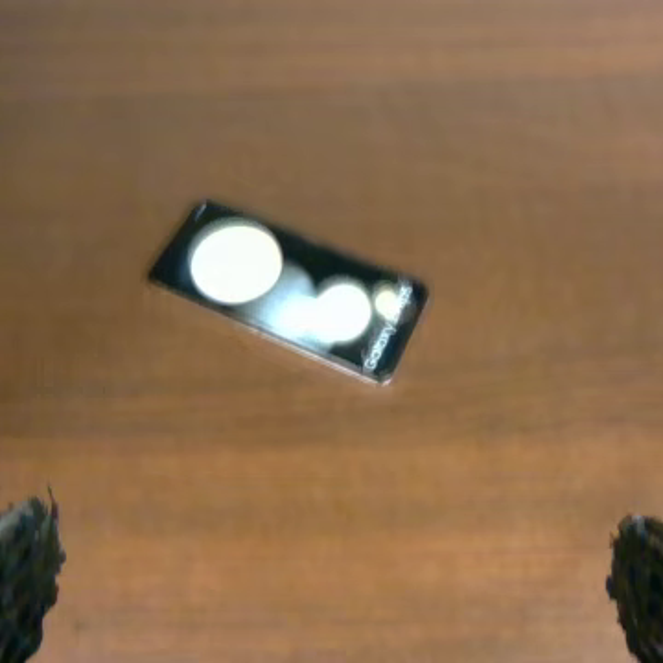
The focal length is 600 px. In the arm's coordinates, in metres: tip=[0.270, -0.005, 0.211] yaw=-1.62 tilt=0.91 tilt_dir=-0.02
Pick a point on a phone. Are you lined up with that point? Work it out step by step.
Phone: pixel (291, 293)
Where the gripper would land if it went straight down: (358, 598)
Gap right in the picture: about -0.040 m
Gap up in the picture: about 0.170 m
Picture right, in the arm's axes = (cos(yaw), sin(yaw)) = (cos(-1.62), sin(-1.62)) = (-0.049, -0.999)
Picture up, in the arm's axes = (-sin(yaw), cos(yaw)) = (0.999, -0.049)
Move = gap right * picture right + gap up * picture up = -0.040 * (-0.049, -0.999) + 0.170 * (0.999, -0.049) = (0.172, 0.032) m
New position = tip + move = (0.270, -0.005) + (0.172, 0.032) = (0.442, 0.027) m
Distance to move = sqrt(0.172^2 + 0.032^2) = 0.175 m
Lined up (within 0.02 m)? 0.175 >= 0.02, so no
